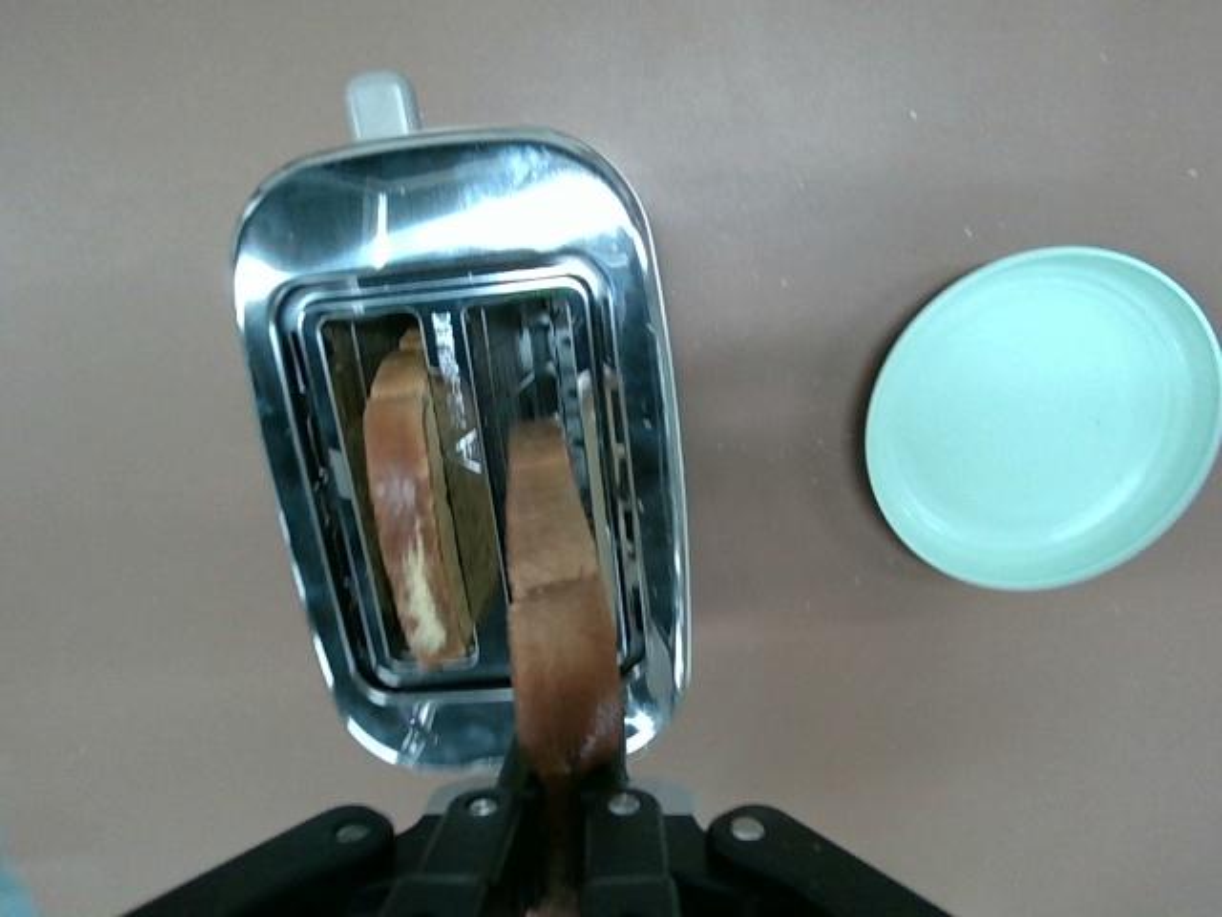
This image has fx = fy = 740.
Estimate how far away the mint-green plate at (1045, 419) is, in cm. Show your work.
Actual size ≈ 20.0 cm
Edges: (1043, 249), (1043, 587)
Size in pixels = 587 - 249 = 338 px
Distance from the camera = focal length · actual size / size in pixels = 740 · 20.0 / 338 = 43.8 cm
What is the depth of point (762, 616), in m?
0.485
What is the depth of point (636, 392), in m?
0.260
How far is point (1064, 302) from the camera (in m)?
0.409
